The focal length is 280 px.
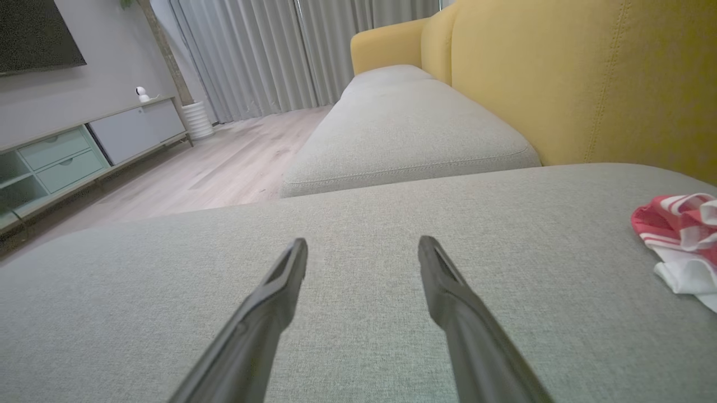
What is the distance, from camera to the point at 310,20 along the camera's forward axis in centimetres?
304.3

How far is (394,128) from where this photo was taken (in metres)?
0.659

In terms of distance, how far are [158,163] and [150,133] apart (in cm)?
27.6

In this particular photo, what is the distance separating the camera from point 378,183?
560 millimetres

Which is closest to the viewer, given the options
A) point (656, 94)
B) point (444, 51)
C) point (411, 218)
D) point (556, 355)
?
point (556, 355)

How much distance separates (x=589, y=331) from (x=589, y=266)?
0.203 ft

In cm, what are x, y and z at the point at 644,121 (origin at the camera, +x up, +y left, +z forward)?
(15.9, -44.2, 40.6)

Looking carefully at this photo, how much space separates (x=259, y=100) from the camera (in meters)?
3.546

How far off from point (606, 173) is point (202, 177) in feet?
6.705

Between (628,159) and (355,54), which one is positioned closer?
(628,159)

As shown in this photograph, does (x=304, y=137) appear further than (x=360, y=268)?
Yes

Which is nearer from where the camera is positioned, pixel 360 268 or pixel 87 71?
pixel 360 268

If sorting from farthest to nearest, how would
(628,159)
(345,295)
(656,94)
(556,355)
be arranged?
(628,159), (656,94), (345,295), (556,355)

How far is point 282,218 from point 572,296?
0.300 m

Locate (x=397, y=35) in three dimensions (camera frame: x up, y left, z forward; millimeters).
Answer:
(1608, -327, 2325)

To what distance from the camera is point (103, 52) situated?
2.228m

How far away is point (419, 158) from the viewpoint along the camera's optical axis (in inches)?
21.58

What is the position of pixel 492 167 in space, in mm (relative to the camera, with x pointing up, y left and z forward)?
(107, -253, 523)

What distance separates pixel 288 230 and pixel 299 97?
362.7 cm

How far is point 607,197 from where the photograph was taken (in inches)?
11.10

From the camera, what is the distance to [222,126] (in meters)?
3.491

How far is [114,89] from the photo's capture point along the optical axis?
231.3 centimetres

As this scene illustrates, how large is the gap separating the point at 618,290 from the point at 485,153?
394 millimetres
